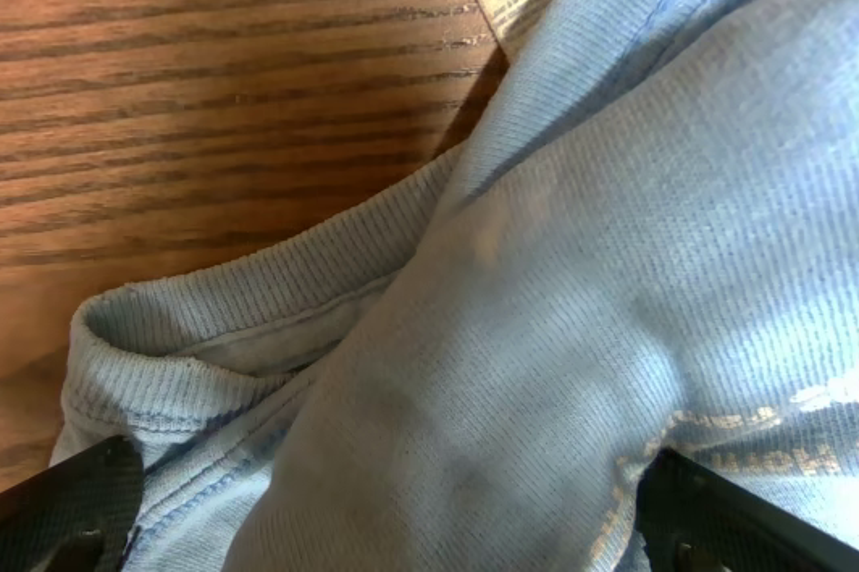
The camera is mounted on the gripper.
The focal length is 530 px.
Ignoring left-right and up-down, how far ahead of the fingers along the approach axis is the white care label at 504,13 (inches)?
Roughly 0.8 inches.
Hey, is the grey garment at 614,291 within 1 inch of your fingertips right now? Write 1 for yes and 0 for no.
0
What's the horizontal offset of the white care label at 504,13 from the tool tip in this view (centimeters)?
1.8 centimeters right.
